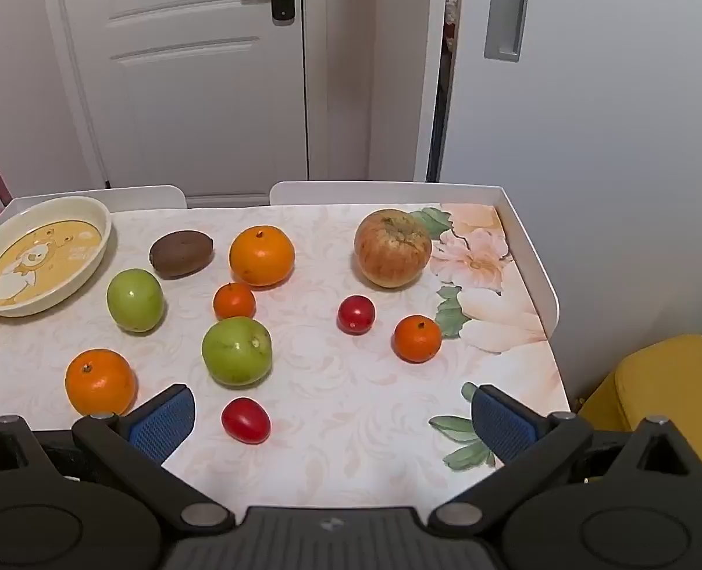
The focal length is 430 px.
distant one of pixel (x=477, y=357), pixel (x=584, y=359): pixel (x=584, y=359)
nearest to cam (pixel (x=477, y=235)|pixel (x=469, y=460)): pixel (x=469, y=460)
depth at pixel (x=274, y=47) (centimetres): 113.6
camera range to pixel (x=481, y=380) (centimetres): 34.1
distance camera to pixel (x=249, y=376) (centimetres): 31.2
